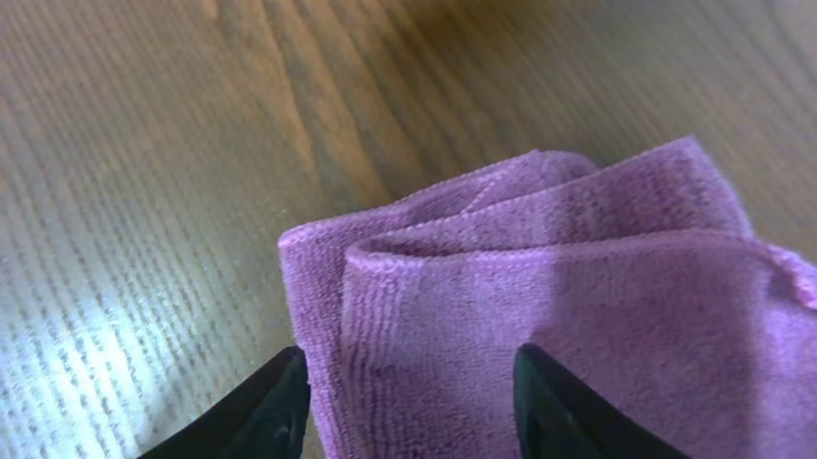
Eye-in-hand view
the purple cloth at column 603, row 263 ahead of fingertips along the gripper's pointing direction	3.7 cm.
the purple cloth horizontal side vs hand	Right.
up-down alignment to the purple cloth, tool frame	Up by 1.0 cm.
